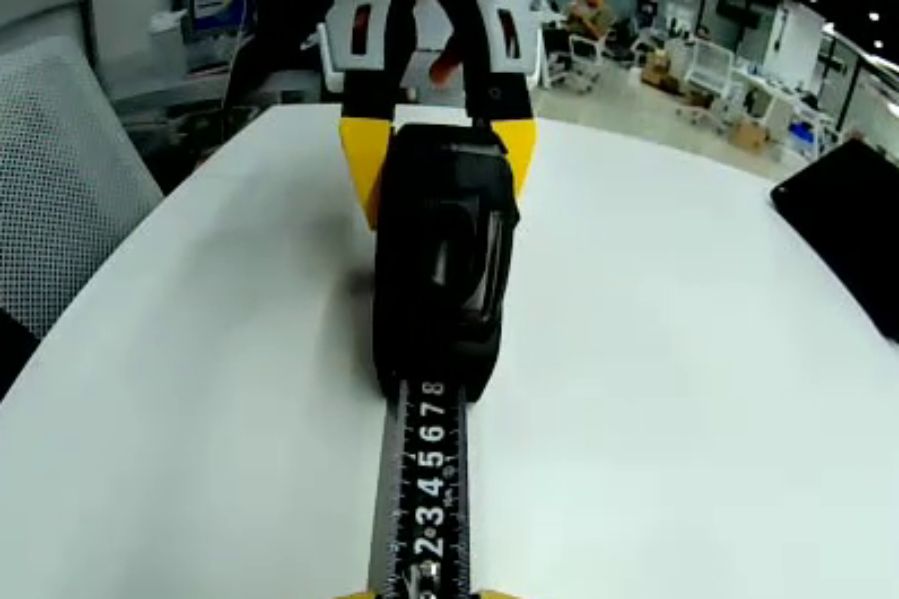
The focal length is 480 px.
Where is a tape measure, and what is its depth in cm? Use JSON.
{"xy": [430, 586], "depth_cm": 11.7}
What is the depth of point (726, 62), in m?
2.773
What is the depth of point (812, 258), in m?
0.320
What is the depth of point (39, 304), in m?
0.196
